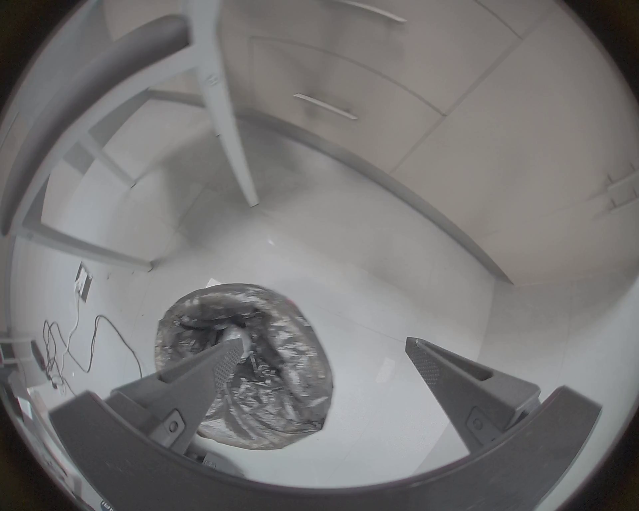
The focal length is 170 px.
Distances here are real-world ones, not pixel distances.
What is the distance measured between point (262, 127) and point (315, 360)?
0.71 m

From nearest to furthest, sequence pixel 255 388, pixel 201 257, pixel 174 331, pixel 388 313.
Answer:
pixel 174 331, pixel 255 388, pixel 201 257, pixel 388 313

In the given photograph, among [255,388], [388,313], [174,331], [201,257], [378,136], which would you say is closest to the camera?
[174,331]

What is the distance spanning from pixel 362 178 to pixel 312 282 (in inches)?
15.26

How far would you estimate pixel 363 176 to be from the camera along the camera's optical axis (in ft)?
1.83

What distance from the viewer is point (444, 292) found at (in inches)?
21.50

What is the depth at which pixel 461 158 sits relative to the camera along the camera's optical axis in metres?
0.28

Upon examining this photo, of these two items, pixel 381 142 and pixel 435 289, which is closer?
pixel 381 142

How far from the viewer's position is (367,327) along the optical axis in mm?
471

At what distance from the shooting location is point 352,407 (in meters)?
0.42

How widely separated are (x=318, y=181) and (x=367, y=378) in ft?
2.06

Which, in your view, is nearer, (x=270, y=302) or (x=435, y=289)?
(x=270, y=302)

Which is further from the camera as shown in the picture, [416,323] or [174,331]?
[416,323]

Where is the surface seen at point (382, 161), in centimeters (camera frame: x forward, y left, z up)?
(41.2, -16.7, 25.0)

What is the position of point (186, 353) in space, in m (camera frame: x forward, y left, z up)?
(0.175, 0.179, -0.131)

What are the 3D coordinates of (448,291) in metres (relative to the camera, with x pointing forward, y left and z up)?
(0.551, -0.486, -0.136)

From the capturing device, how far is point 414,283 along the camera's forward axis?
0.52m

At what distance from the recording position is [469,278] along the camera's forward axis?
58.8 centimetres

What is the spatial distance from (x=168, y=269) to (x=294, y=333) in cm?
44.3

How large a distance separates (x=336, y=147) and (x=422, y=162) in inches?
10.92

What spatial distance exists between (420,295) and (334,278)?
0.31 m

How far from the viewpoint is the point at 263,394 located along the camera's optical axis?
0.641ft

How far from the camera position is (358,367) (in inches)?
17.49
